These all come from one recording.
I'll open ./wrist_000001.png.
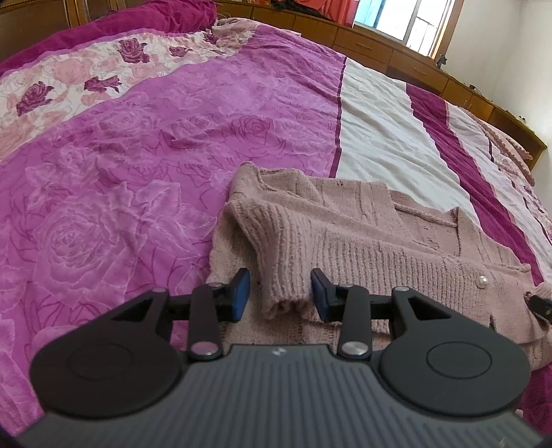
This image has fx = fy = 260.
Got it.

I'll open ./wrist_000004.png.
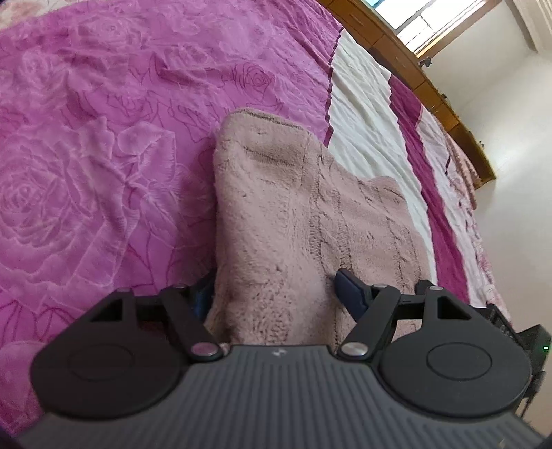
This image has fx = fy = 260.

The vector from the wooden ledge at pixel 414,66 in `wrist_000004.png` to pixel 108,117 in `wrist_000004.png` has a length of 262.0 cm.
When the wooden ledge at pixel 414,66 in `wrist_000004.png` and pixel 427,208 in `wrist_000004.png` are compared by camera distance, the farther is the wooden ledge at pixel 414,66 in `wrist_000004.png`.
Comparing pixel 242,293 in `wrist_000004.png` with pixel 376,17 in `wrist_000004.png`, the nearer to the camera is pixel 242,293 in `wrist_000004.png`.
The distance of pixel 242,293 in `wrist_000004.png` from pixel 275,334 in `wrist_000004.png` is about 2.4 cm.
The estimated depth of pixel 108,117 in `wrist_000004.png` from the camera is 14.6 cm.
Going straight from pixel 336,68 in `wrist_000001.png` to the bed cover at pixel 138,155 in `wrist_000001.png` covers 81.9 cm.
